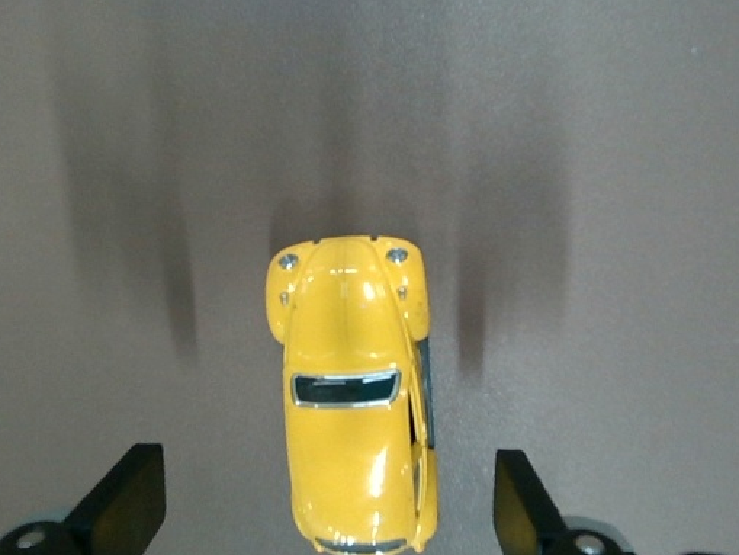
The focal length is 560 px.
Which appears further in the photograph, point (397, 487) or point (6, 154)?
point (6, 154)

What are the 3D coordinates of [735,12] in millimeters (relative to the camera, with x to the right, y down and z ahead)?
(102, -74, 154)

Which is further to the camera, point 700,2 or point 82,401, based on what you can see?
point 82,401

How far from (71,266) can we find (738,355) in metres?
0.218

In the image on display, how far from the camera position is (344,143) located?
0.561 feet

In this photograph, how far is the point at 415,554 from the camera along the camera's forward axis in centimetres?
20.2

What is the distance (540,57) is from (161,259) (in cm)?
13.3

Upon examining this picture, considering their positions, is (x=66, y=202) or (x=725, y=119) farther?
(x=66, y=202)

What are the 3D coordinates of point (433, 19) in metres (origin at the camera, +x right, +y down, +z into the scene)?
(0.018, -0.075, 0.161)

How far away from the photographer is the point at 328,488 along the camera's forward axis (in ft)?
0.517

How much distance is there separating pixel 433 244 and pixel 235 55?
83 millimetres

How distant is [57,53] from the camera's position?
17.1 cm

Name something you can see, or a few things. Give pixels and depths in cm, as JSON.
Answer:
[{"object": "small yellow beetle-shaped toy car", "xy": [354, 400], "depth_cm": 15.2}]

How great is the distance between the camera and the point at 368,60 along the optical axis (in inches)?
6.49

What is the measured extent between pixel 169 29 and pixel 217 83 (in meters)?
0.021

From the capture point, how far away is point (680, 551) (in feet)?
0.633

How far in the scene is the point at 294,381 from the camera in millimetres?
156

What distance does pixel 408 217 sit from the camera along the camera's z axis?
174 millimetres
